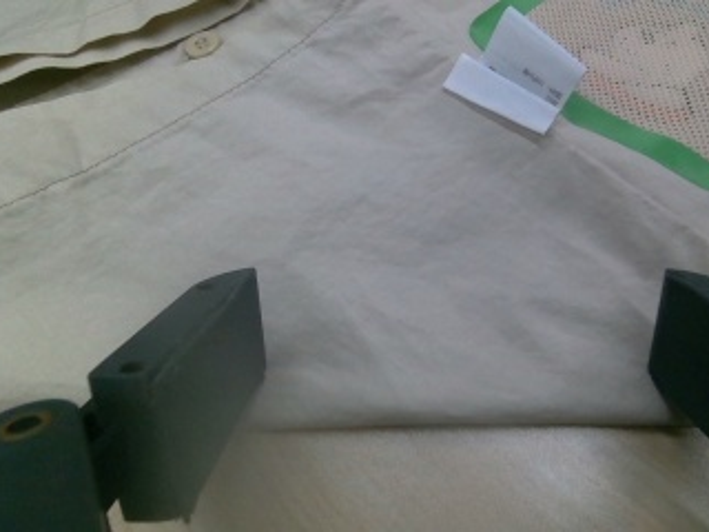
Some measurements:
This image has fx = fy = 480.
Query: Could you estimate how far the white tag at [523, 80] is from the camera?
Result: 4.8 in
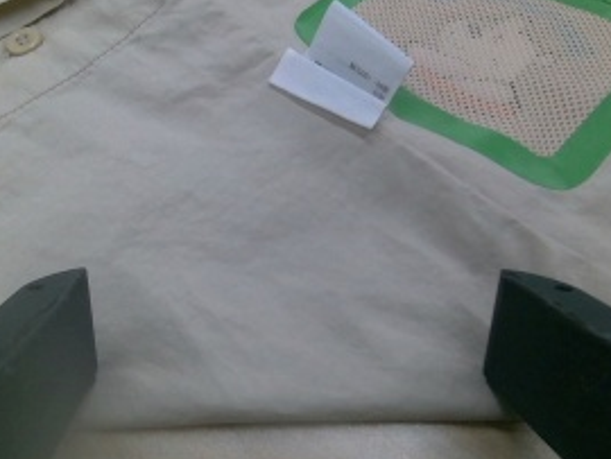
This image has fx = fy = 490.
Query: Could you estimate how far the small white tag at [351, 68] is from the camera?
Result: 4.9 in
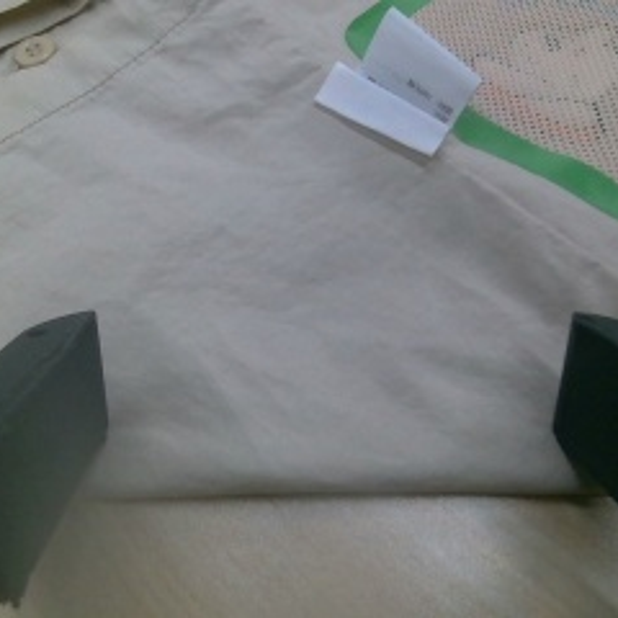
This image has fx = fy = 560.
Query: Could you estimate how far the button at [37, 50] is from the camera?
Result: 5.7 in
